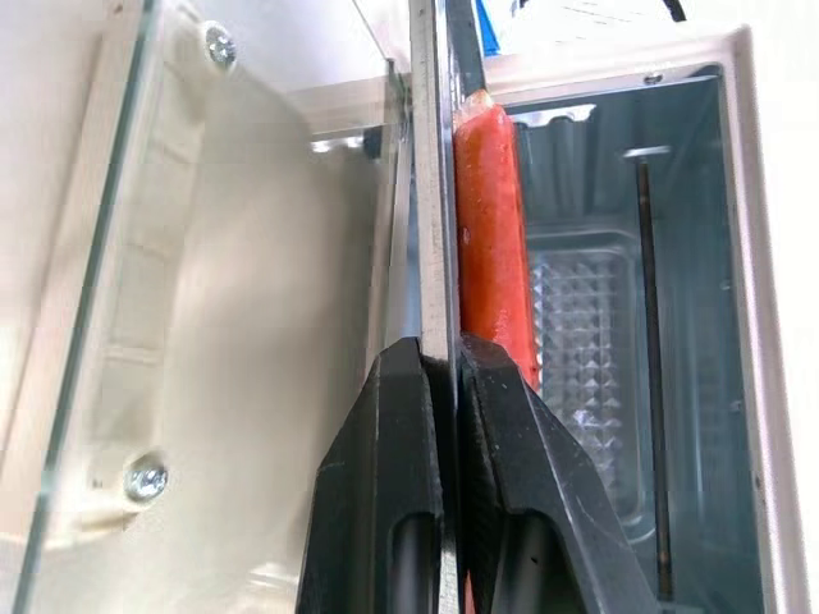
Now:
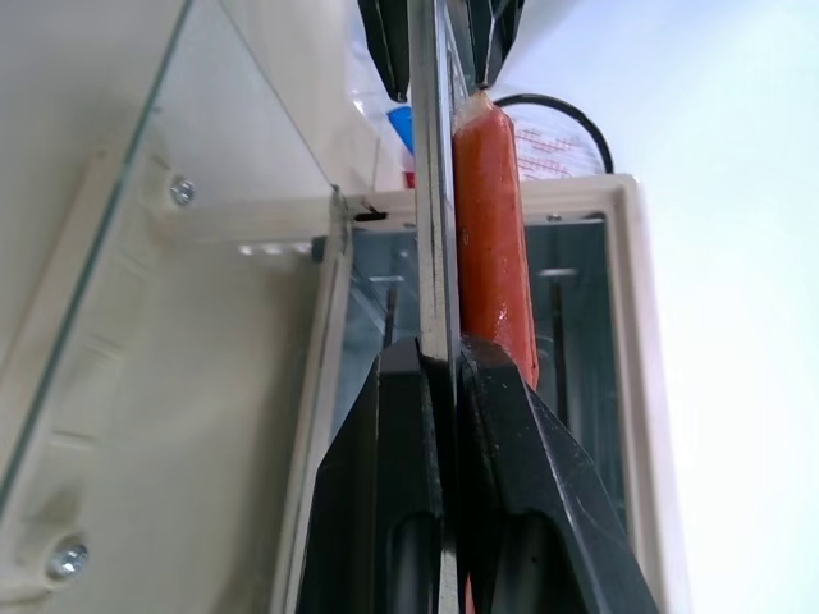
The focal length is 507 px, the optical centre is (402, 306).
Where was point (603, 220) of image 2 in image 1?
[717, 75]
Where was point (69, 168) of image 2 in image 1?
[83, 34]
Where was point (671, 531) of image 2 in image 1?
[800, 435]
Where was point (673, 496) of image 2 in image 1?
[804, 397]
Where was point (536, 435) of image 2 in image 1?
on the gripper
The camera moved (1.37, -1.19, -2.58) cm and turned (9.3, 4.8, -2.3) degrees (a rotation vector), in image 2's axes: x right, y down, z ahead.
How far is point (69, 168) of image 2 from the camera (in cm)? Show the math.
Match in image 1: (83, 34)
Lens distortion: small
With the camera's turn undone = (83, 34) rotated by (-9.3, -4.8, 2.3) degrees = (57, 108)
Disparity in y = 108 - 168 = -60 px
Pixels from centre = 108 - 306 = -198 px
Depth = (focal length * move down - pixels from centre * move ahead) / disparity = (507 * (-1.19) - (-198) * (-2.58)) / (-60) = (-603.33 - 510.84) / (-60) = -1114.17 / (-60) = 18.6 cm
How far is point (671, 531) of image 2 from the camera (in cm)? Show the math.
Match in image 1: (800, 435)
Lens distortion: small
With the camera's turn undone = (800, 435) rotated by (-9.3, -4.8, 2.3) degrees = (749, 532)
Disparity in x = 749 - 671 = 78 px
Pixels from centre = 749 - 402 = 347 px
Depth = (focal length * move right - pixels from centre * move ahead) / disparity = (507 * 1.37 - 347 * (-2.58)) / 78 = (694.59 - (-895.26)) / 78 = 1589.85 / 78 = 20.4 cm
